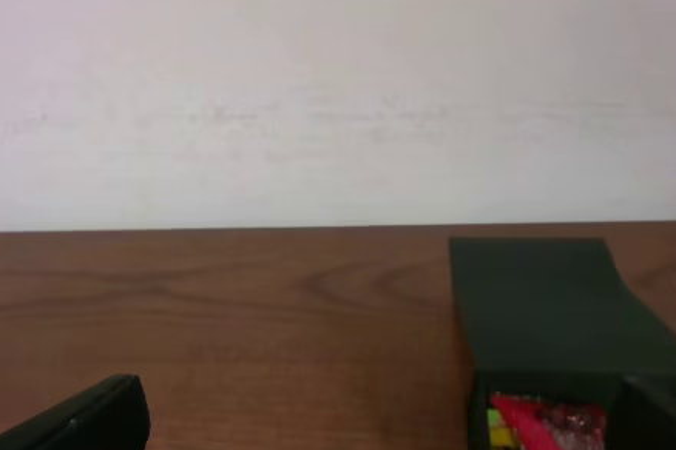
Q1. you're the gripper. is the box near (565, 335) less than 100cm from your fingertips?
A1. Yes.

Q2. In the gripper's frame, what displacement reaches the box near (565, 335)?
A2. 18.8cm right; 23.8cm down; 32.1cm forward.

